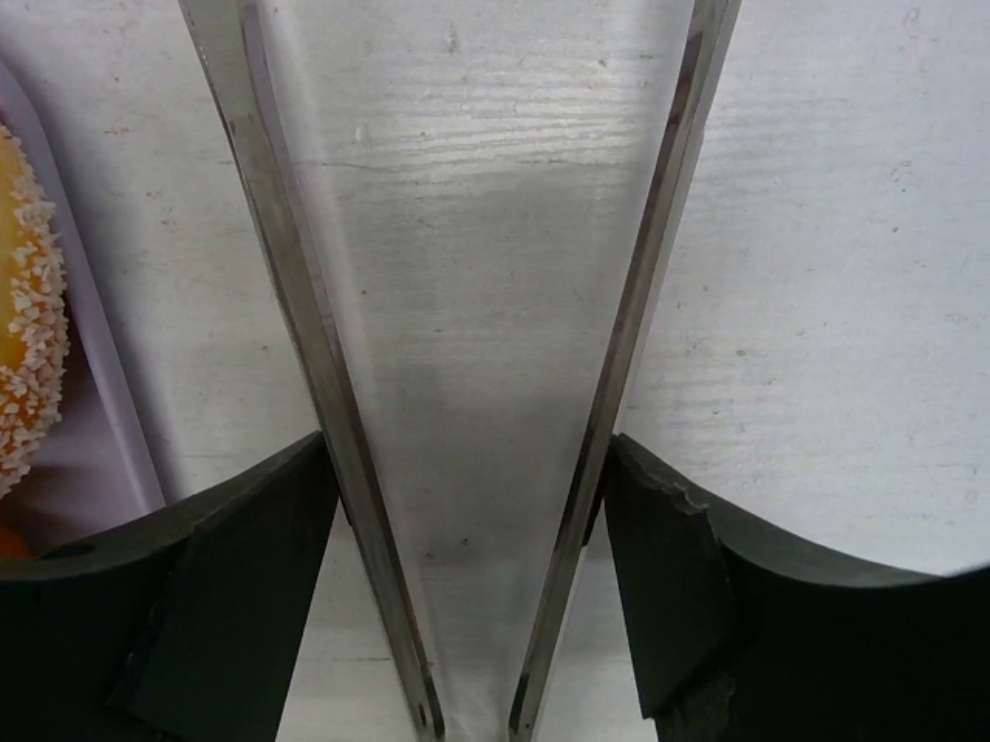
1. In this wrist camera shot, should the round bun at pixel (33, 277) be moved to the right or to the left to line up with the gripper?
right
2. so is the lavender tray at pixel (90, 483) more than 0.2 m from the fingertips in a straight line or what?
No.
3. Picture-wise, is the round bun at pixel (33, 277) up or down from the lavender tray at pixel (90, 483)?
up
